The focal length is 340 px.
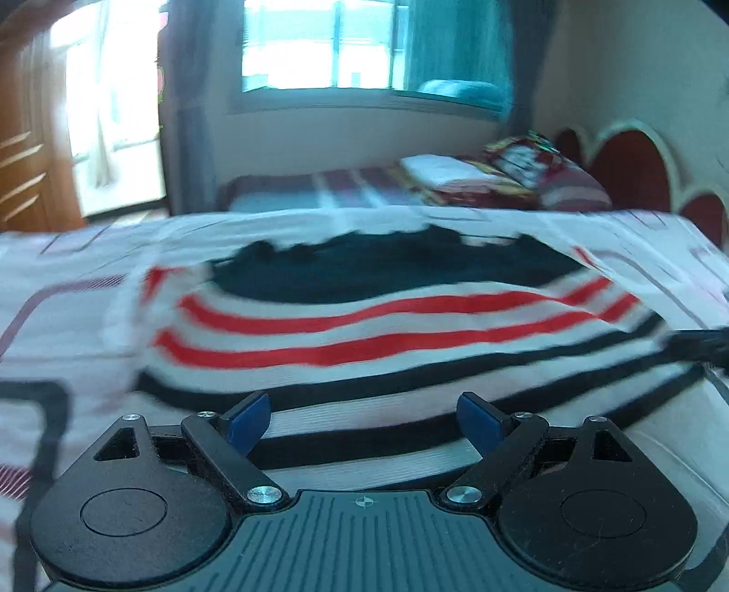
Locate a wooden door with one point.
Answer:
[28, 173]

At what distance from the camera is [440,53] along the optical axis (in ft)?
5.831

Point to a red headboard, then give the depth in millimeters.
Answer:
(638, 173), 1256 millimeters

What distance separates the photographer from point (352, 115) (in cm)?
159.8

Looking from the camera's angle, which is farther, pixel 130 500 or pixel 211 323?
pixel 211 323

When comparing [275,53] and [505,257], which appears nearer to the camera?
[505,257]

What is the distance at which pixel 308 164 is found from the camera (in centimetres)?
166.5

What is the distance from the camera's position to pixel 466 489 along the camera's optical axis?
2.49 inches

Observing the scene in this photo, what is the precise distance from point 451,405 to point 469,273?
0.488ft

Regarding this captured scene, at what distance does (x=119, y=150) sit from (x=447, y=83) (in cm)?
306.5

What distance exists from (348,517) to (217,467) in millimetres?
34

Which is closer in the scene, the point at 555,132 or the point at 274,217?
the point at 274,217

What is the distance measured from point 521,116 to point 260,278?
2.184 m

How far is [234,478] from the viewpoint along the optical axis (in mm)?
66

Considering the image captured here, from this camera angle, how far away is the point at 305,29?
1.338 m

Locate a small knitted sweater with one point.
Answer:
[365,328]

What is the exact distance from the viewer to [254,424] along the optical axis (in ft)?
0.389

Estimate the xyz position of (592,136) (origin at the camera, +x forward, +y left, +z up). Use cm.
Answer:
(154.3, -139.2, 111.0)

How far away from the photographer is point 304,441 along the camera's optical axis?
157mm

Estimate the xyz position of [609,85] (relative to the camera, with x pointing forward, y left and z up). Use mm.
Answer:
(1293, -1468, 1399)
